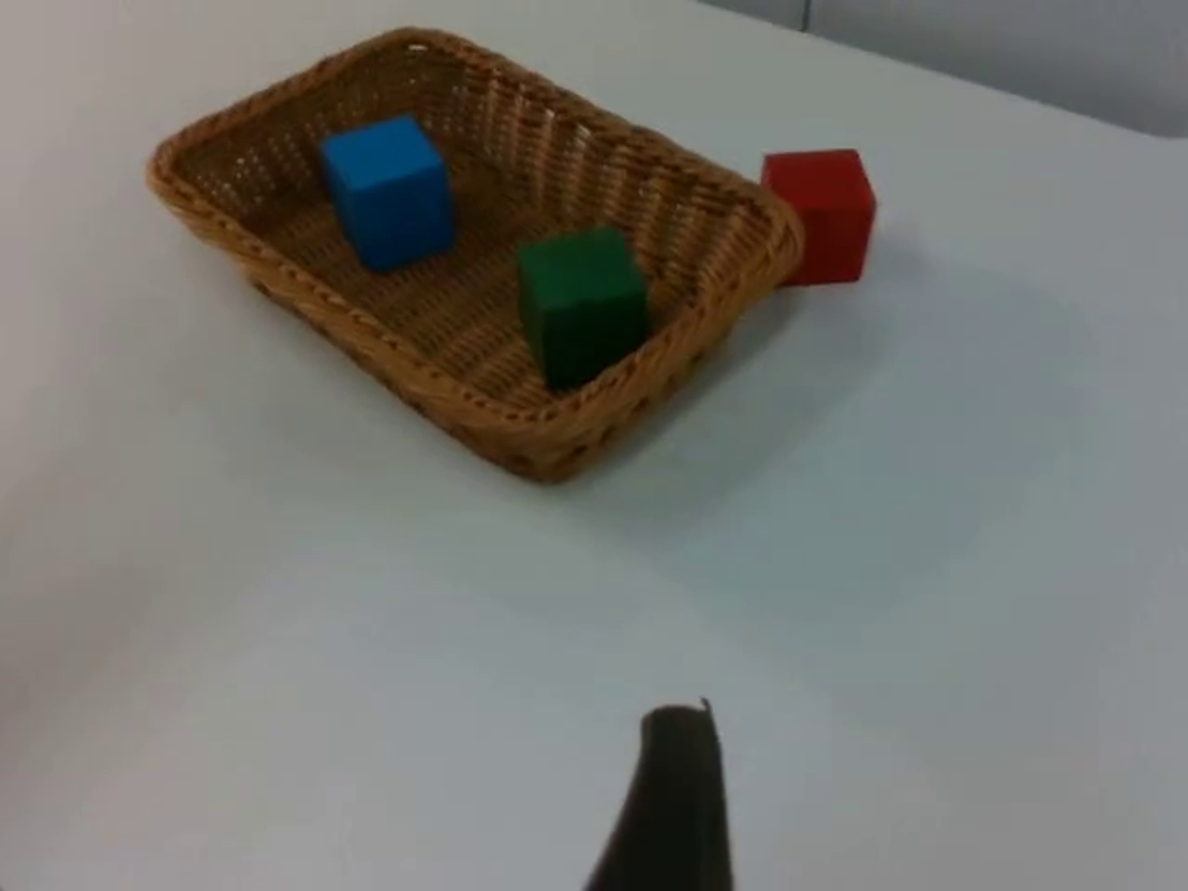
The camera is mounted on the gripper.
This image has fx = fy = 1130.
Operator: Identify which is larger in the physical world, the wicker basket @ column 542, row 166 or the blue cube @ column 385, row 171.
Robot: wicker basket
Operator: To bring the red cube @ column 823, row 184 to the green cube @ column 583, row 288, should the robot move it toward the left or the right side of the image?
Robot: left
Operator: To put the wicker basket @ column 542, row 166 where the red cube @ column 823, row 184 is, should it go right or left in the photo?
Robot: right
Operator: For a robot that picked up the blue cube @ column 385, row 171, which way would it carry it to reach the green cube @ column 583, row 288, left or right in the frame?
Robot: right
